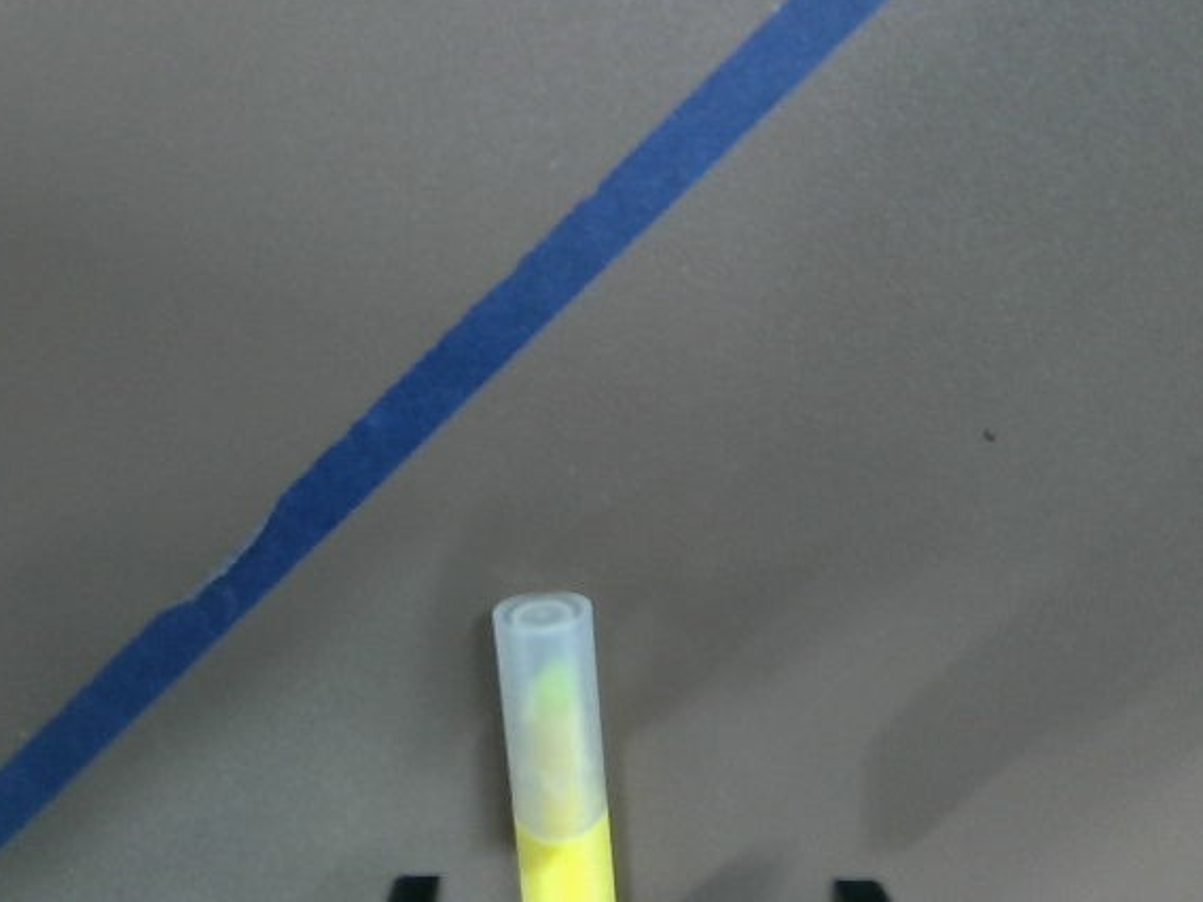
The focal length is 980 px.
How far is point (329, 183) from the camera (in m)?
0.151
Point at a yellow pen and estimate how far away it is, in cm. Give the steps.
Pixel: (543, 632)
Endpoints: (506, 753), (599, 745)
Apparent size = sqrt((599 - 506)**2 + (753 - 745)**2) = 93 px
Actual size ~ 1.5 cm
Depth = focal length * actual size / apparent size = 980 * 1.5 / 93 = 15.8 cm
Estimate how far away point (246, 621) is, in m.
0.164
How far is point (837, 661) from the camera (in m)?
0.162
